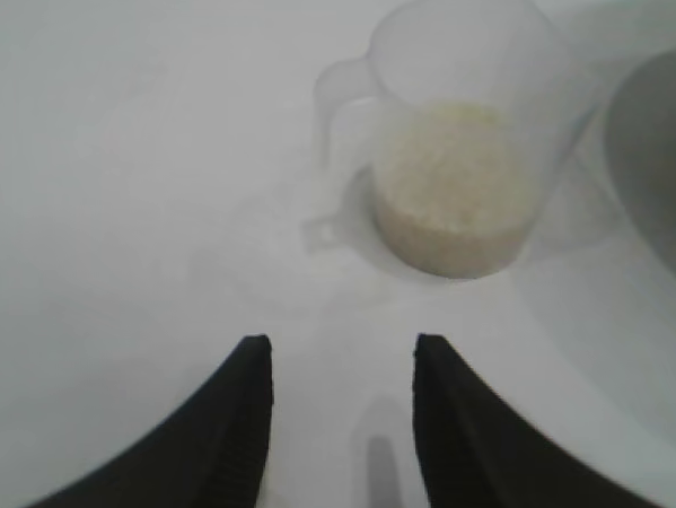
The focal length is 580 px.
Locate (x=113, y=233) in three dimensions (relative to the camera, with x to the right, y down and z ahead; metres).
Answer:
(-0.088, -0.008, 0.232)

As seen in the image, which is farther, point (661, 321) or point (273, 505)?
point (661, 321)

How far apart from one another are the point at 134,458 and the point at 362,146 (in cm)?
20.3

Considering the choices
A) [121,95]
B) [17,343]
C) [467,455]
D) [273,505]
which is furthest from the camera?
[121,95]

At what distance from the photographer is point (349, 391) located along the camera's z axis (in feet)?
0.620

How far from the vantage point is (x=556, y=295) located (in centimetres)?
21.1

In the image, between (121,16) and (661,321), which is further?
(121,16)

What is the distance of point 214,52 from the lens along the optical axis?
31.0 cm

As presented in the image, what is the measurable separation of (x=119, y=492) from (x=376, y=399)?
126mm

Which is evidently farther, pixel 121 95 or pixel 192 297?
pixel 121 95

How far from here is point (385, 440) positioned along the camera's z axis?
17.9 centimetres

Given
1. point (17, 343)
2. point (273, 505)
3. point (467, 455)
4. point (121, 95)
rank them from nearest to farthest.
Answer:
point (467, 455) < point (273, 505) < point (17, 343) < point (121, 95)

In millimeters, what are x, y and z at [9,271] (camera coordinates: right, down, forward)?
(-122, 6, 220)

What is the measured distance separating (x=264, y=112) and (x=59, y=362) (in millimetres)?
144

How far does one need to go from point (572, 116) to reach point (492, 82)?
0.061 meters

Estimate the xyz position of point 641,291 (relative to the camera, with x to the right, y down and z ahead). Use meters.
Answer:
(0.110, 0.014, 0.212)

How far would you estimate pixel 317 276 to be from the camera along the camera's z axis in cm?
21.8

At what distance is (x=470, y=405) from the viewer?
0.092m

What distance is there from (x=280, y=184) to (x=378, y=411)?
108mm

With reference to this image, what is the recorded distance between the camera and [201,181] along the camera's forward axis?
249mm

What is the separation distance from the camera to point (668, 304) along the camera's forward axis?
208 mm

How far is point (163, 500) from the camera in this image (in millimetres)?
66

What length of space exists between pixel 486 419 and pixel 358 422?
100mm
